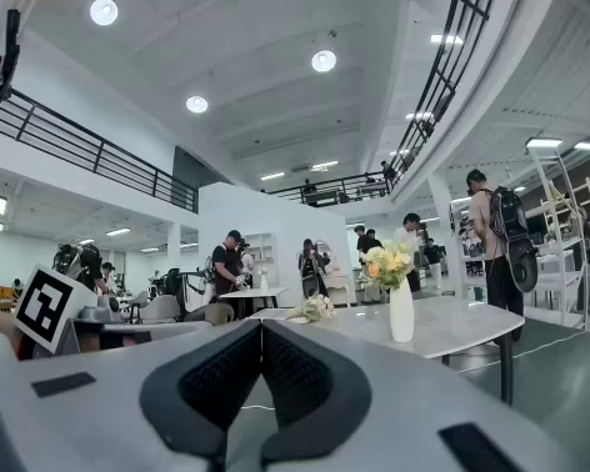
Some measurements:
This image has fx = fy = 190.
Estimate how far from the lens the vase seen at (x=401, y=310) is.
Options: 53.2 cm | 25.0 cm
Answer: 53.2 cm
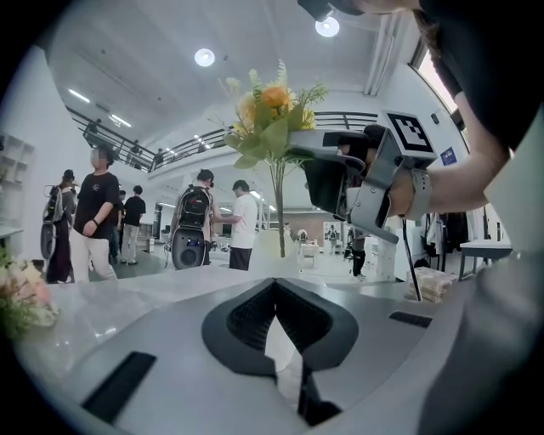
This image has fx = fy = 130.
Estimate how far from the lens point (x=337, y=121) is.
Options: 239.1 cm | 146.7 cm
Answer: 239.1 cm
